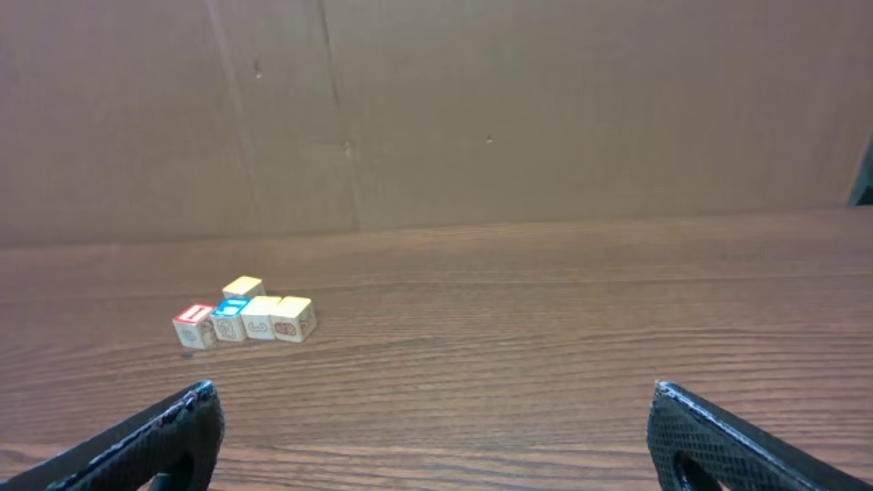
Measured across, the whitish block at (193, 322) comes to 1.4 inches.
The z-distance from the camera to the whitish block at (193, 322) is 16.3 inches.
